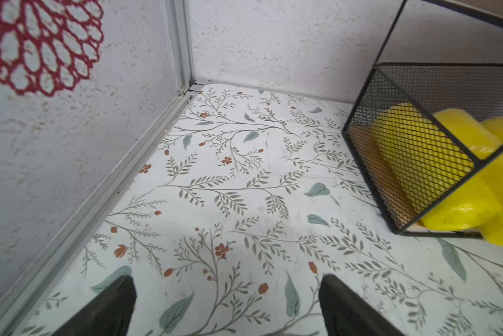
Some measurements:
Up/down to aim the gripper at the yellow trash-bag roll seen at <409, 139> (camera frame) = Up
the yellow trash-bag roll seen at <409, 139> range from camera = 194 millimeters
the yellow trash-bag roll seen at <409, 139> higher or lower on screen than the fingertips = Higher
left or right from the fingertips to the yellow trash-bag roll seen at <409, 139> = Right
